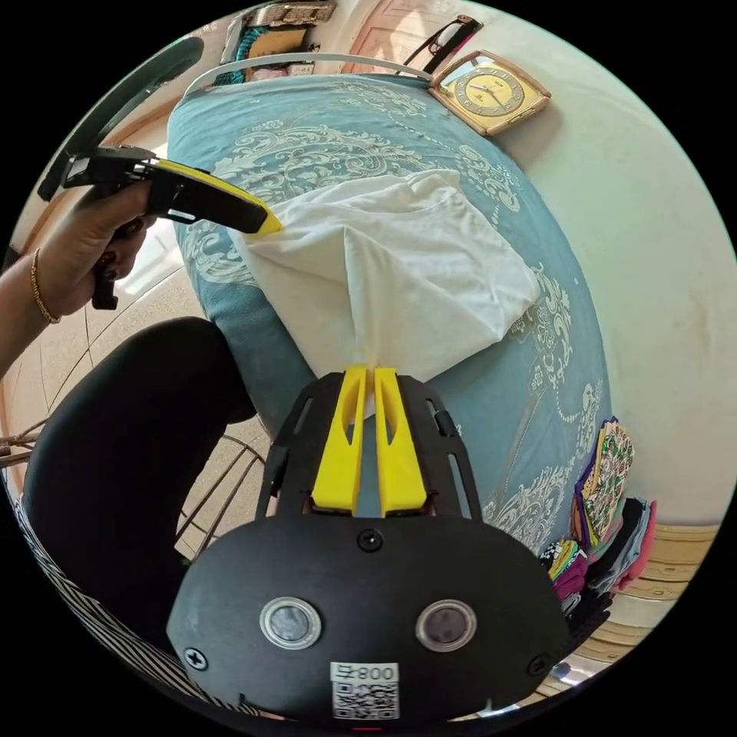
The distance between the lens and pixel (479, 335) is 0.299 meters.
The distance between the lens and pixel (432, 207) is 0.325 meters.
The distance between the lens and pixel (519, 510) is 0.373 meters.
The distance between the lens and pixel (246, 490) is 0.724 meters.
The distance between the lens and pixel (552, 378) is 0.436 meters.
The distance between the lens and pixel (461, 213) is 0.341 meters.
